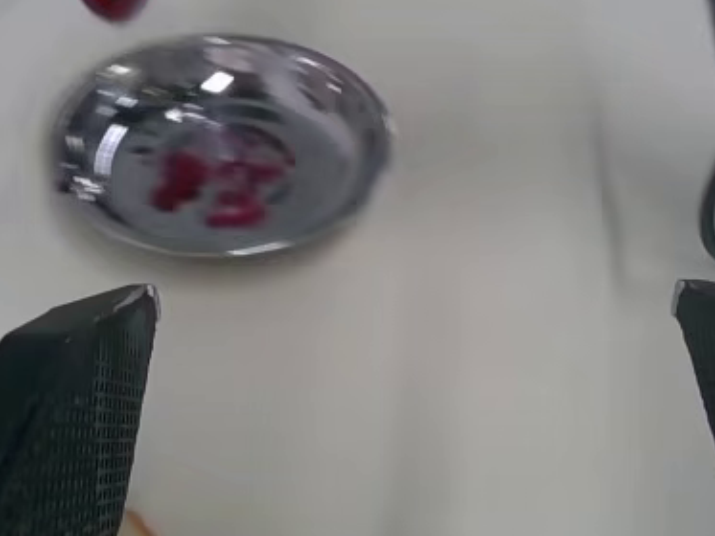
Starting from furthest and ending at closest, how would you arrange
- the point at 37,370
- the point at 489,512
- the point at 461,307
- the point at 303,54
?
the point at 303,54
the point at 461,307
the point at 489,512
the point at 37,370

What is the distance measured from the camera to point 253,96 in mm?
343

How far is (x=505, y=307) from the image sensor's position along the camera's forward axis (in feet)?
0.934

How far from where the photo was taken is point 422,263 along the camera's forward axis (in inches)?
11.68

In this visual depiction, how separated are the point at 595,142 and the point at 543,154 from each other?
1.16 inches

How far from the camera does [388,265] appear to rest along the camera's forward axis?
294mm

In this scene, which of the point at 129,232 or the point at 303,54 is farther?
the point at 303,54

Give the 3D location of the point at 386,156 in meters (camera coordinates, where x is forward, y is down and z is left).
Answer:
(0.303, -0.045, -0.011)

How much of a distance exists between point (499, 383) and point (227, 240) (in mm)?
116

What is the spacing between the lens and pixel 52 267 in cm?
28.1

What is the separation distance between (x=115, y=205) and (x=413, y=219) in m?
0.120

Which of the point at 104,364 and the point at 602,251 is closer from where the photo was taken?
the point at 104,364

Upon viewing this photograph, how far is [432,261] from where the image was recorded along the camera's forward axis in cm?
29.8

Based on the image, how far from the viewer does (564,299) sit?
290 millimetres

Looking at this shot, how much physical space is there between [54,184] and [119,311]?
0.245 m

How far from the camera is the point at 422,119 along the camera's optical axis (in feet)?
1.168

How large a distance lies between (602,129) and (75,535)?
0.337 m

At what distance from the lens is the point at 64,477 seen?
0.232 feet

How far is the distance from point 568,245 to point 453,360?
0.078 meters

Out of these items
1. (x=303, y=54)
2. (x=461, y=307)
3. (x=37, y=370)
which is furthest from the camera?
(x=303, y=54)

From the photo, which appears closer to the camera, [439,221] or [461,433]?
[461,433]

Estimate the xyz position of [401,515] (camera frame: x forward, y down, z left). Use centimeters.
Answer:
(22.9, 7.4, -1.3)

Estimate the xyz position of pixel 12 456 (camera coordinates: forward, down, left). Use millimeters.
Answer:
(62, 15, 28)
